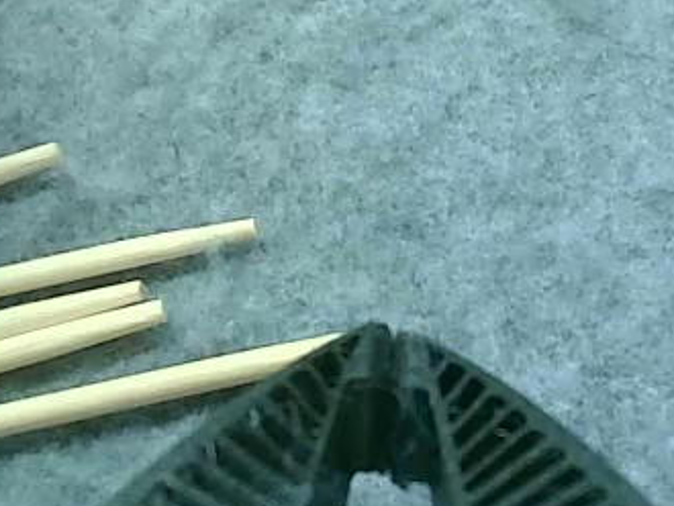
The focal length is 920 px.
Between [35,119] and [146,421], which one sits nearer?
[146,421]

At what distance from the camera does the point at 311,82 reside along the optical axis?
192 millimetres

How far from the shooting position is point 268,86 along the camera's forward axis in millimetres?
193

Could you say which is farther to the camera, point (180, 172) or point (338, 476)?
point (180, 172)

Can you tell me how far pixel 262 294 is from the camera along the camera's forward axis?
17.7cm

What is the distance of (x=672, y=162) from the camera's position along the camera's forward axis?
173mm

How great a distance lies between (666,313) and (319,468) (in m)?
0.09

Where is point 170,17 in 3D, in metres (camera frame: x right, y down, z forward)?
(-0.036, -0.051, 0.203)

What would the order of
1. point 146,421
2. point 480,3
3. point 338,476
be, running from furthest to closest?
point 480,3 > point 146,421 > point 338,476

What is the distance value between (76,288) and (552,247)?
0.09 metres

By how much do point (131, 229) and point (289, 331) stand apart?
3.8 cm

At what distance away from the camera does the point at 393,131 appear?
0.18 m

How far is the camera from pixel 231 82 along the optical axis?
0.20 m

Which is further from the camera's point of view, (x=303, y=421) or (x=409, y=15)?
(x=409, y=15)

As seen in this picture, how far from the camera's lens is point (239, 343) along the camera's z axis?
175 millimetres

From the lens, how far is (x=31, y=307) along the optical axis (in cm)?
18.1

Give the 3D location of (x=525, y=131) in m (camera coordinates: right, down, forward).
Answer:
(0.038, -0.024, 0.180)

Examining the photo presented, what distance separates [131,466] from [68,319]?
0.03 meters

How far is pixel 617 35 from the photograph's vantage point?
7.27 inches

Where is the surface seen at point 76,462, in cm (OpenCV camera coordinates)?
(-4.5, 3.6, 17.2)

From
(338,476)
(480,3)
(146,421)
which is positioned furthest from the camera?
(480,3)

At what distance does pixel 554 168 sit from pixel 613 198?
0.01 meters
